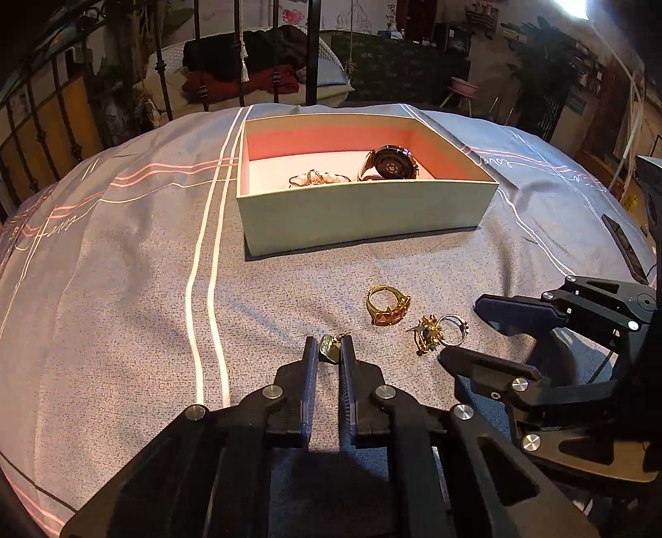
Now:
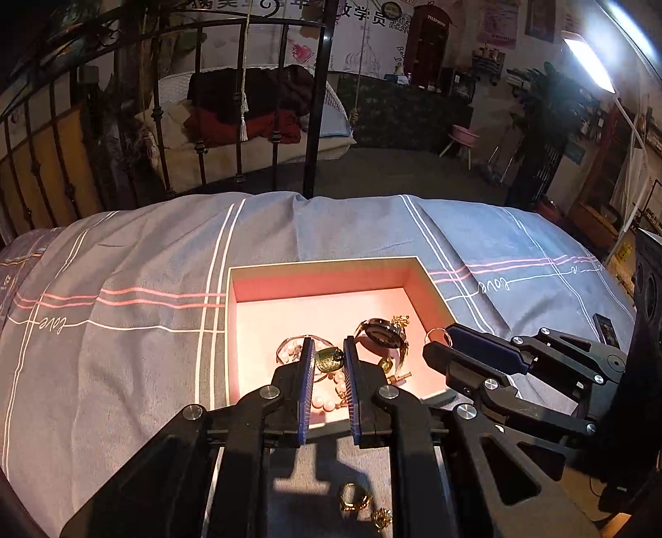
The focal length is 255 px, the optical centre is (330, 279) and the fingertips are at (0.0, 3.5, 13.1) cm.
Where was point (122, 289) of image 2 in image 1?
[136, 172]
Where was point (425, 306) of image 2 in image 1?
[431, 154]
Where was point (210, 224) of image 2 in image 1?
[222, 119]
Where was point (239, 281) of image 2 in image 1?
[253, 136]
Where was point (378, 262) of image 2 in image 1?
[381, 119]
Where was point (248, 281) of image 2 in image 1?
[262, 137]
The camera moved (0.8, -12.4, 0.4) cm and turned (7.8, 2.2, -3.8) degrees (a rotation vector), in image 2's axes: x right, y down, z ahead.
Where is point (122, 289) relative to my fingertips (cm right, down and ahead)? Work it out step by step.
Match in image 1: (136, 172)
Lens distortion: too large to triangulate
Depth ≈ 21.8 cm
Right of the camera ≈ -23.8 cm
Down from the camera ≈ 1.2 cm
From the fingertips = (right, down, depth) − fingertips = (-23.8, 1.2, 21.8) − (0.0, 3.5, 13.1) = (-23.8, -2.3, 8.7) cm
If I closed now, would that point be between the fingertips? no
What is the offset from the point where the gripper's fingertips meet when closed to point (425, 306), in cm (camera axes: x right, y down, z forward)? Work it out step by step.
Match in image 1: (431, 154)
Lens distortion: too large to triangulate
Depth ≈ 25.8 cm
Right of the camera ≈ 10.1 cm
Down from the camera ≈ 2.9 cm
From the fingertips = (right, down, depth) − fingertips = (10.1, 2.9, 25.8) − (0.0, 3.5, 13.1) = (10.1, -0.6, 12.7) cm
If I closed now, would that point be between the fingertips? no
